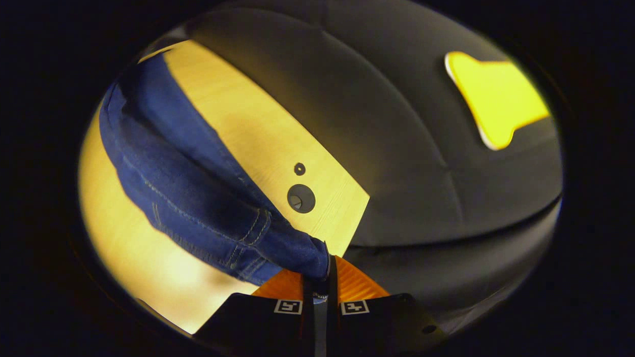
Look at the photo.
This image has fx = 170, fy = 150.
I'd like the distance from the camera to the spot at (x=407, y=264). 37.4cm
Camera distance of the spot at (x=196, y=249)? 16.0cm
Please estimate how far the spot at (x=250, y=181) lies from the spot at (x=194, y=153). 11.3cm
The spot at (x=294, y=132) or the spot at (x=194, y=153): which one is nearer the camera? The spot at (x=194, y=153)
